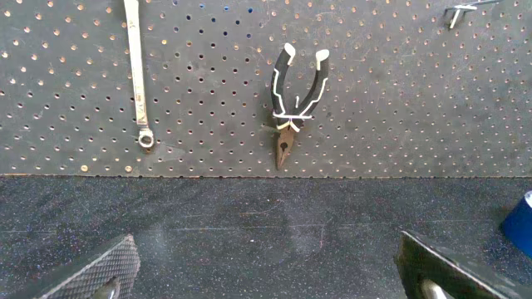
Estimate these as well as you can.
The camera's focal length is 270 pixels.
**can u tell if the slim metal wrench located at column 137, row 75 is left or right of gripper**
left

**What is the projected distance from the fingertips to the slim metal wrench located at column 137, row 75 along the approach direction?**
8.7 in

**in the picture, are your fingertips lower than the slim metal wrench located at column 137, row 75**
yes

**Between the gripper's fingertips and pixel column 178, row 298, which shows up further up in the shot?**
the gripper's fingertips

